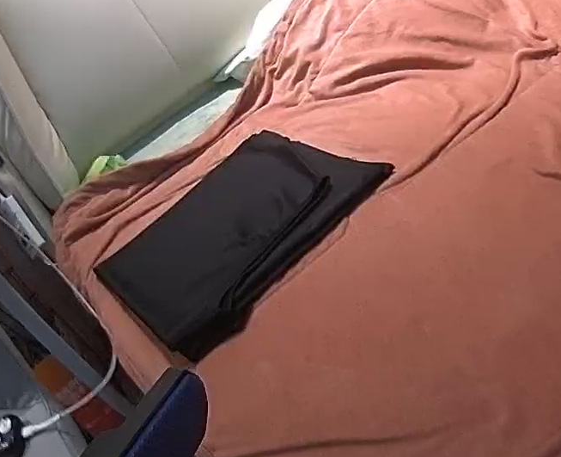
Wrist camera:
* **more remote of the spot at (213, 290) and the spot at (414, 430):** spot at (213, 290)
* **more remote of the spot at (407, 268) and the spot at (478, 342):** spot at (407, 268)
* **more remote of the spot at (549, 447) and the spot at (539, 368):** spot at (539, 368)
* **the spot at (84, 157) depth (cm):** 107.9
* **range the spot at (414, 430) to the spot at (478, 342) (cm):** 8.4
